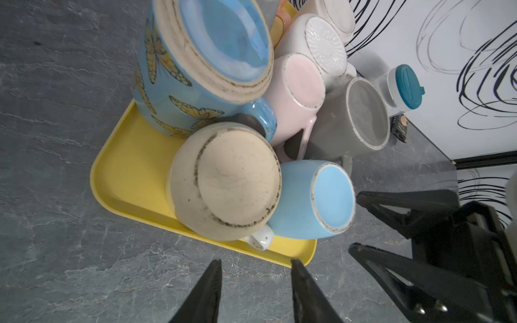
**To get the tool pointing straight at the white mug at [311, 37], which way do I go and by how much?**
Right: 66 mm, then up: 117 mm

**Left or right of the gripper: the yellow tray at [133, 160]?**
Left

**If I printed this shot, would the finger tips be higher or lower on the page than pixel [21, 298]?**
Higher

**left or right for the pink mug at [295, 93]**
Right

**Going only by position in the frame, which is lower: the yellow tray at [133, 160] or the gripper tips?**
The gripper tips

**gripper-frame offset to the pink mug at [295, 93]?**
Right: 36 mm, then up: 69 mm, then forward: 104 mm

